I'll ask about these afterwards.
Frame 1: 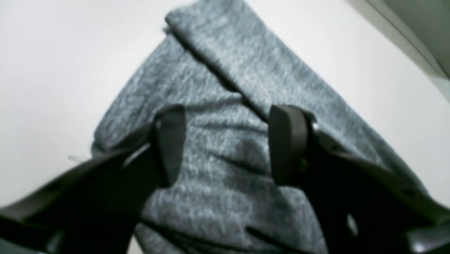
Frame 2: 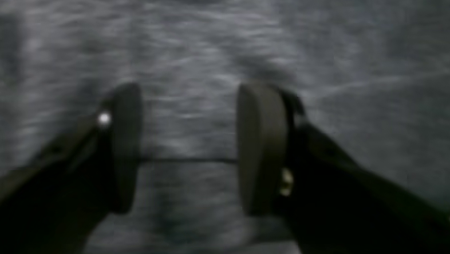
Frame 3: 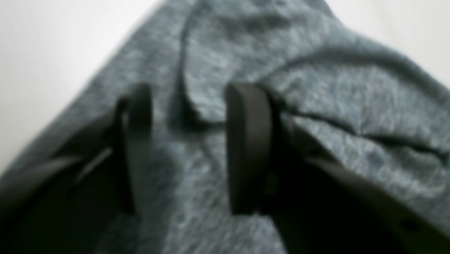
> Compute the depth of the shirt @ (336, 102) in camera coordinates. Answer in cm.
19.8
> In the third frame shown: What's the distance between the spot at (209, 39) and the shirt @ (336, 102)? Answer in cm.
9.1
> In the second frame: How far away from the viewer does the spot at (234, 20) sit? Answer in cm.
15.7
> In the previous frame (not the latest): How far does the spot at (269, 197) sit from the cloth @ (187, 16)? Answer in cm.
10.4
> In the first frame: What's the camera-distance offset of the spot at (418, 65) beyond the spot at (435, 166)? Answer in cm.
6.7
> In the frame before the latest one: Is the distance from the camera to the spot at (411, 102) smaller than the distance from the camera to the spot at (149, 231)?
no
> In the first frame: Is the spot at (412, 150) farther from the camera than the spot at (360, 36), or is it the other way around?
spot at (360, 36)
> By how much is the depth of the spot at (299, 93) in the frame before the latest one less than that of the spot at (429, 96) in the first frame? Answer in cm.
9.6
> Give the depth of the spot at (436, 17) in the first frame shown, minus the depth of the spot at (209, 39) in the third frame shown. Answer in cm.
20.6
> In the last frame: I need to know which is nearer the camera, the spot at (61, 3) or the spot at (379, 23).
spot at (61, 3)
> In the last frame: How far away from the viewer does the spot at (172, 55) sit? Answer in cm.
14.7
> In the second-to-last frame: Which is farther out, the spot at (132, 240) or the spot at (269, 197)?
spot at (132, 240)
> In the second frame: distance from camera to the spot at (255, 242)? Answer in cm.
14.7
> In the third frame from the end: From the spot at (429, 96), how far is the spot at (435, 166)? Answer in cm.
11.1
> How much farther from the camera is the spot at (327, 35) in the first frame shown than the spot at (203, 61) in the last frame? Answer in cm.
5.1
